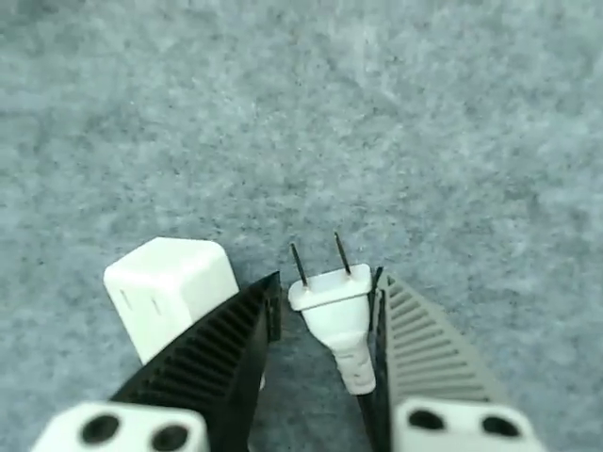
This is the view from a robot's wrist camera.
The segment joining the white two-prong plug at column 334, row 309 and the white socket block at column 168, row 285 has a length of 2 inches.
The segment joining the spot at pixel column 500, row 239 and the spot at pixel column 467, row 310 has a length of 1 inch.
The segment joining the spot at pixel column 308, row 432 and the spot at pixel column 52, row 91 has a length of 5 inches.
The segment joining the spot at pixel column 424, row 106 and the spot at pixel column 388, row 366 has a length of 3 inches.
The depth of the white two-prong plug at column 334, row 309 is 5 inches.
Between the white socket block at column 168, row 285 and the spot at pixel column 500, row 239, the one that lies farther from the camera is the spot at pixel column 500, row 239.
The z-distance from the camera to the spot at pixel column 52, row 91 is 4 inches.
